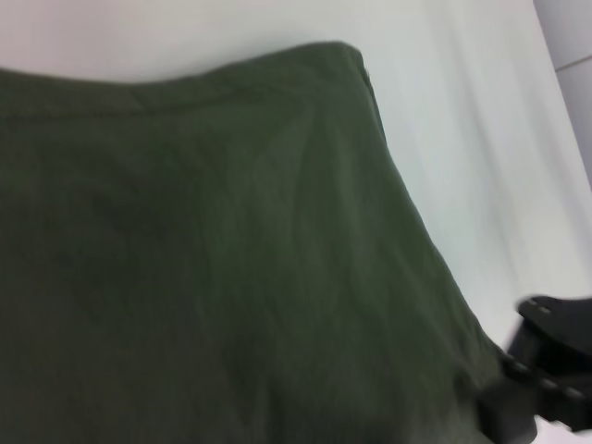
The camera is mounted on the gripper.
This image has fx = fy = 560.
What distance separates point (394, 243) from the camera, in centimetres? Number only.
33.1
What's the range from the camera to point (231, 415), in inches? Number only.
8.7
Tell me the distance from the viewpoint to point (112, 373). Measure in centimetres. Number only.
18.8
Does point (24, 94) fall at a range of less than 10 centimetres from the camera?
No
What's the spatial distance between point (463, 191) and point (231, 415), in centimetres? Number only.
28.8
